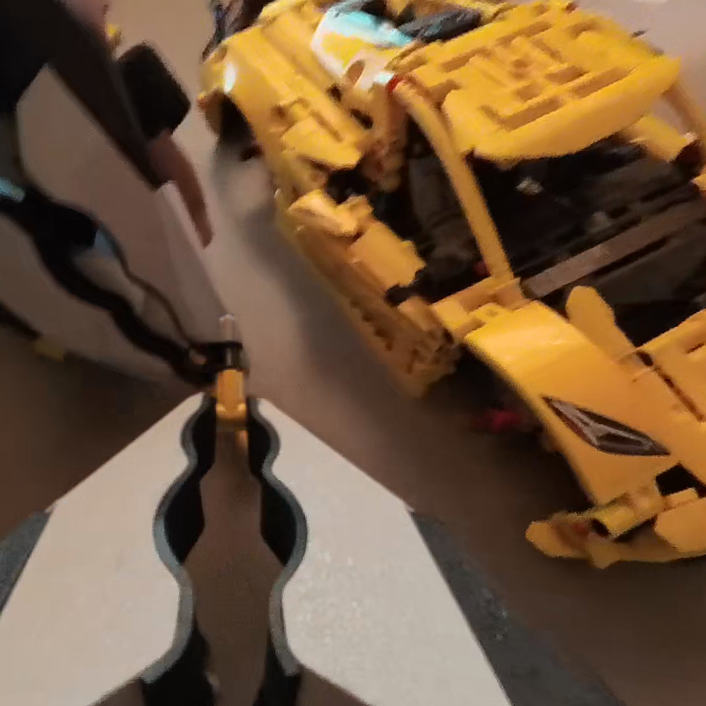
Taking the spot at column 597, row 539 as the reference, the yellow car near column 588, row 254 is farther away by 40 mm.
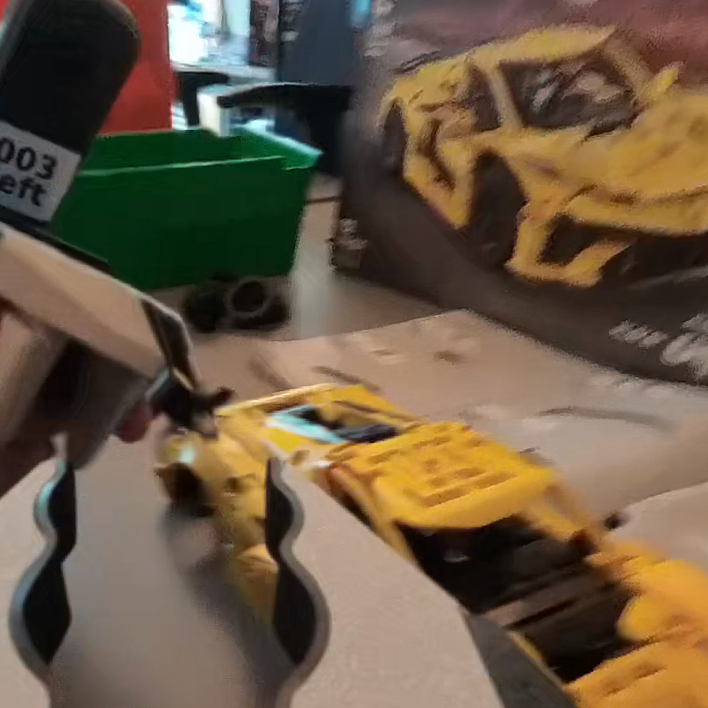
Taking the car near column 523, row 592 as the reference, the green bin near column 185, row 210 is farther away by 390 mm.
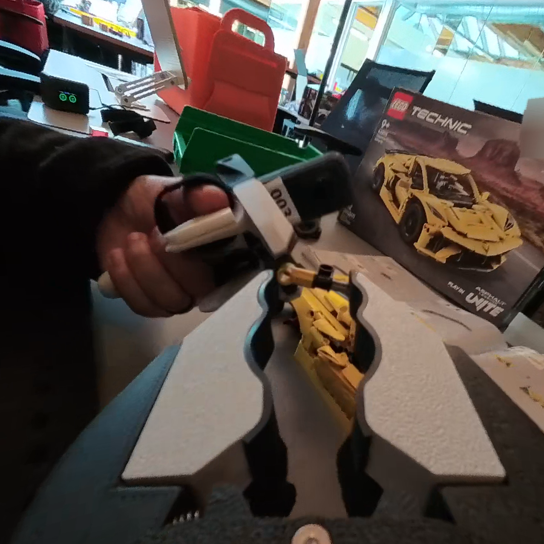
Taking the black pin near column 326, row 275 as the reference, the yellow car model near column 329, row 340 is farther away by 137 mm.
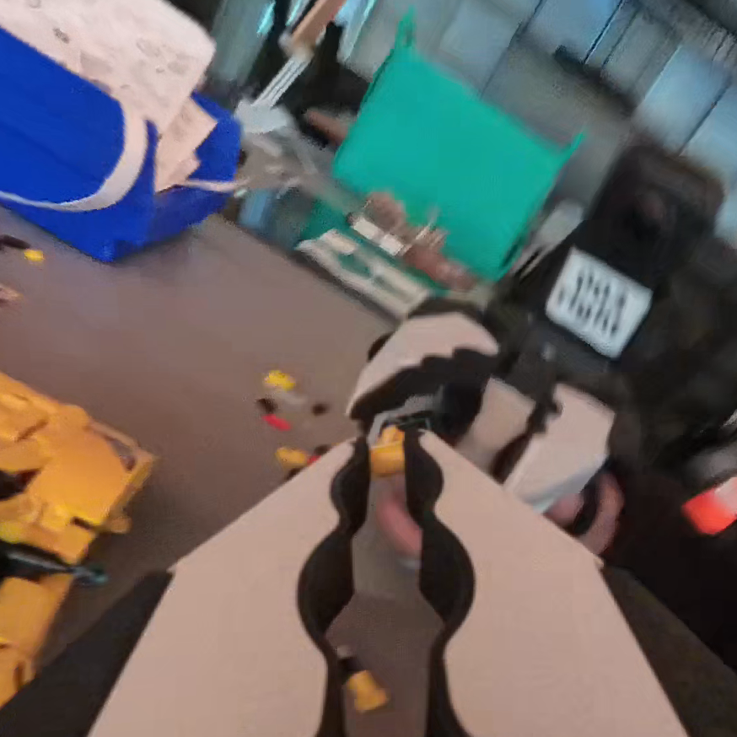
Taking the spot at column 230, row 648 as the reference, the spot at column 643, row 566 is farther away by 273 mm.
